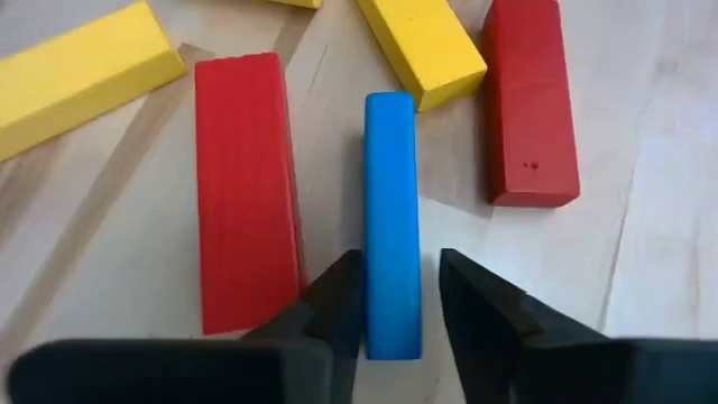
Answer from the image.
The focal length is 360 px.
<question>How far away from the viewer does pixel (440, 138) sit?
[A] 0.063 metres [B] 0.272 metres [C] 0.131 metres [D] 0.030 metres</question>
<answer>C</answer>
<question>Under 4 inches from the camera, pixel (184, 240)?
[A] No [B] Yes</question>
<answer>A</answer>
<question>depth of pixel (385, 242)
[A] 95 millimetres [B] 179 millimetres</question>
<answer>A</answer>
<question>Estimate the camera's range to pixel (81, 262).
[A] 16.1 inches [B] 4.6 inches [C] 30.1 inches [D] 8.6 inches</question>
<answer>B</answer>
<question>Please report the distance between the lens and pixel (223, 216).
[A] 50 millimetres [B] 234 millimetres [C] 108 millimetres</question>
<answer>C</answer>
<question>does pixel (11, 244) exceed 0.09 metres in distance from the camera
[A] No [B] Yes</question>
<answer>B</answer>
